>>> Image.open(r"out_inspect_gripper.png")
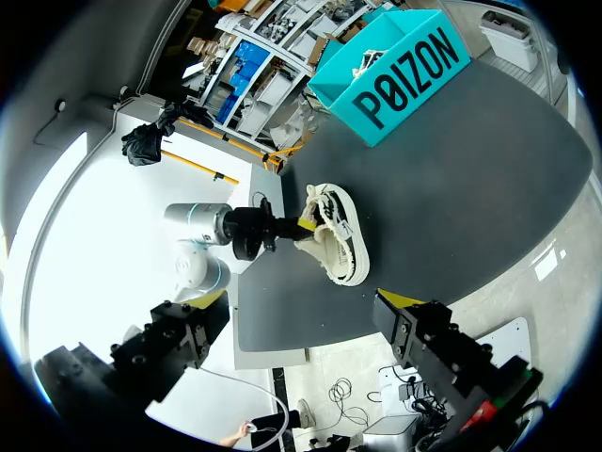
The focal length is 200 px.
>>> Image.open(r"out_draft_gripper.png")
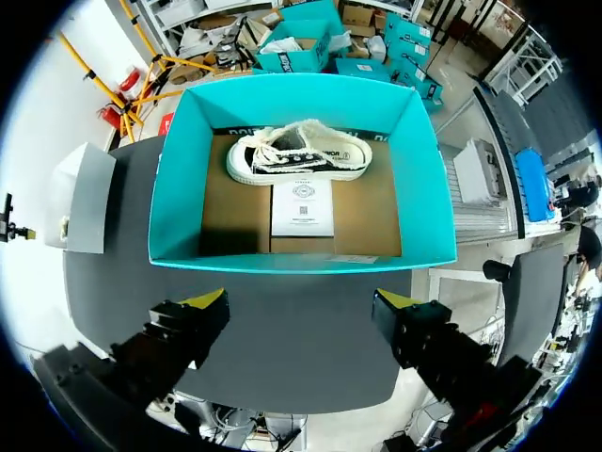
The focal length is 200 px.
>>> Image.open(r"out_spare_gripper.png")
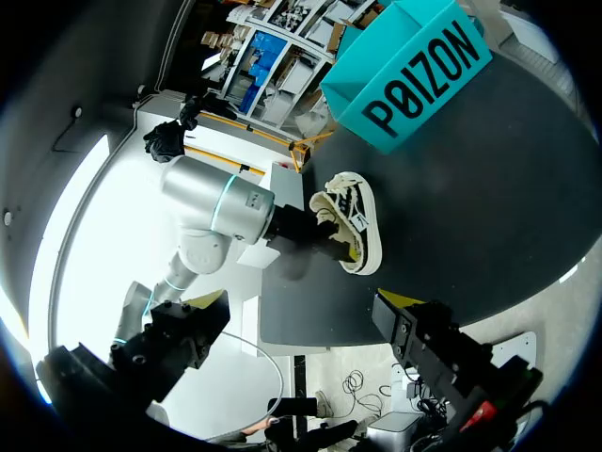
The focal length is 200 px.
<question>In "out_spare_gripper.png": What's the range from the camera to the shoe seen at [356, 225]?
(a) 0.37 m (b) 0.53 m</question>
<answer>(a) 0.37 m</answer>
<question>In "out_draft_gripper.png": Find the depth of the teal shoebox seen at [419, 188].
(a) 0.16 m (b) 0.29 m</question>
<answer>(b) 0.29 m</answer>
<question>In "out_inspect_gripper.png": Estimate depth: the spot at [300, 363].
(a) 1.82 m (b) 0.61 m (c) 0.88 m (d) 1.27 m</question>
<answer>(d) 1.27 m</answer>
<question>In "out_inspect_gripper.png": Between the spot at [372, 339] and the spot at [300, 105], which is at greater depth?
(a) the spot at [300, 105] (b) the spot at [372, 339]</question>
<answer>(a) the spot at [300, 105]</answer>
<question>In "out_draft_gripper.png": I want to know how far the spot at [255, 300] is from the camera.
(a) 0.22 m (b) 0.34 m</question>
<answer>(b) 0.34 m</answer>
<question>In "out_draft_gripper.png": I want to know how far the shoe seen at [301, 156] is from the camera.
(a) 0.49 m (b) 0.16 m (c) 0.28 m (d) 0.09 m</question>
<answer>(c) 0.28 m</answer>
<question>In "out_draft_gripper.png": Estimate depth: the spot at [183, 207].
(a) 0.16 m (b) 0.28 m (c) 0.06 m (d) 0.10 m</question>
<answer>(b) 0.28 m</answer>
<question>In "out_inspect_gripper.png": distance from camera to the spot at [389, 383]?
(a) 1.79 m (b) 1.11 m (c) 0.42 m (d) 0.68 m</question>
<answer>(d) 0.68 m</answer>
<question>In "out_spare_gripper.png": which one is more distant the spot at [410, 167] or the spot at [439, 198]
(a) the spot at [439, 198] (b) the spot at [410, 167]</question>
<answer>(b) the spot at [410, 167]</answer>
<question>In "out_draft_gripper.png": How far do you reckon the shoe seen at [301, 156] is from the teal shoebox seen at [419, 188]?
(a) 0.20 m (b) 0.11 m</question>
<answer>(a) 0.20 m</answer>
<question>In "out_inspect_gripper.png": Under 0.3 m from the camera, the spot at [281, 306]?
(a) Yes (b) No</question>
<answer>(b) No</answer>
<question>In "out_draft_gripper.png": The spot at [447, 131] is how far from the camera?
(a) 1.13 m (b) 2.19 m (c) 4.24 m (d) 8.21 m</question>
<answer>(a) 1.13 m</answer>
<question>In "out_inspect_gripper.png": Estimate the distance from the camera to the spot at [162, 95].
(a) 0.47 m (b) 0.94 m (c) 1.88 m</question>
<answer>(c) 1.88 m</answer>
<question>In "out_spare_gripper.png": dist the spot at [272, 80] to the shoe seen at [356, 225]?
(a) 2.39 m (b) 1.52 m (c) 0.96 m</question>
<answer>(a) 2.39 m</answer>
